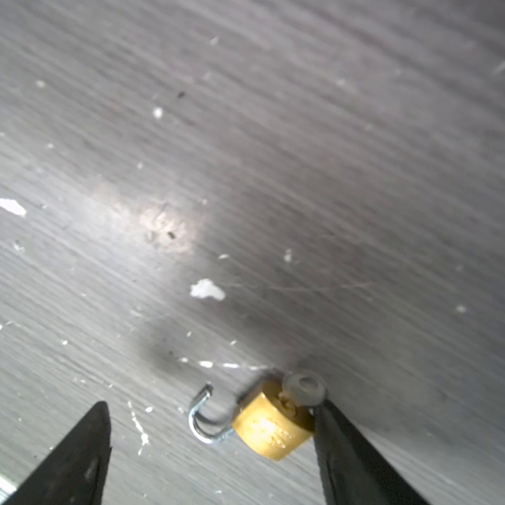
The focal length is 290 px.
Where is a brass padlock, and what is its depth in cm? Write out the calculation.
Location: (273, 420)
Edges: (254, 388), (264, 456)
Apparent size = sqrt((264 - 254)^2 + (456 - 388)^2) = 69 px
Real size ≈ 2.2 cm
Distance from the camera = focal length * real size / apparent size = 290 * 2.2 / 69 = 9.2 cm
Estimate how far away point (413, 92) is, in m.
0.060
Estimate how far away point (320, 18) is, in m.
0.060
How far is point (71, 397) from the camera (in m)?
0.131
